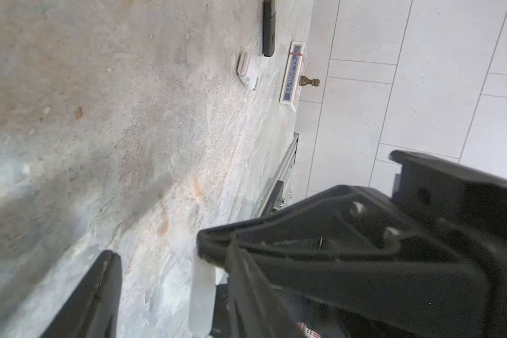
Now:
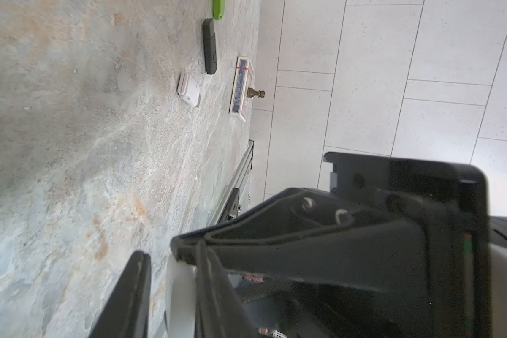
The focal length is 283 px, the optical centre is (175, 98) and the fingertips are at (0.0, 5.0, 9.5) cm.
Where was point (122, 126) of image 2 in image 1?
[187, 101]
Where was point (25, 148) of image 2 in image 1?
[105, 111]
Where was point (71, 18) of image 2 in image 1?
out of view
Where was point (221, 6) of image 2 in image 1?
out of view
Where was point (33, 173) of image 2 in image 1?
[111, 138]
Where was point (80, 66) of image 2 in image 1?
[156, 32]
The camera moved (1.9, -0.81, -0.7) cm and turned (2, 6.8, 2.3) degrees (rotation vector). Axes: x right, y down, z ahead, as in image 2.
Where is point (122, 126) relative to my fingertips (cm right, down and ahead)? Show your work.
In image 1: (187, 101)
Lens distortion: small
Without the rotation = (187, 101) rotated by (-2, -6.8, -2.3) degrees = (154, 111)
Disparity in x = 154 - 122 = 32 px
Pixels from centre = 154 - 175 = -21 px
Depth = (focal length × move right - pixels from centre × move ahead) / disparity = (283 × 1.9 - (-21) × (-0.7)) / 32 = (537.7 - 14.7) / 32 = 523 / 32 = 16.3 cm
Right of the camera = (x - centre x) × depth / focal length = (122 - 175) × 16.3 / 283 = -3.1 cm
Down from the camera = (y - centre y) × depth / focal length = (126 - 98) × 16.3 / 283 = 1.6 cm
Offset = (right, down, depth) - fingertips = (-3.1, 1.6, 16.3) - (0.0, 5.0, 9.5) = (-3.1, -3.4, 6.8) cm
Would closing now pinch that exact spot? no
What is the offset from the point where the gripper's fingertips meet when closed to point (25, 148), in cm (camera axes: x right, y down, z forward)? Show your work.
In image 1: (105, 111)
Lens distortion: small
Without the rotation = (105, 111) rotated by (-2, -6.8, -2.3) degrees = (69, 125)
Disparity in x = 69 - 25 = 44 px
Pixels from centre = 69 - 175 = -106 px
Depth = (focal length × move right - pixels from centre × move ahead) / disparity = (283 × 1.9 - (-106) × (-0.7)) / 44 = (537.7 - 74.2) / 44 = 463.5 / 44 = 10.5 cm
Right of the camera ≈ -5.6 cm
Down from the camera ≈ 1.7 cm
Offset = (right, down, depth) - fingertips = (-5.6, 1.7, 10.5) - (0.0, 5.0, 9.5) = (-5.6, -3.3, 1.0) cm
Would closing now pinch that exact spot? no
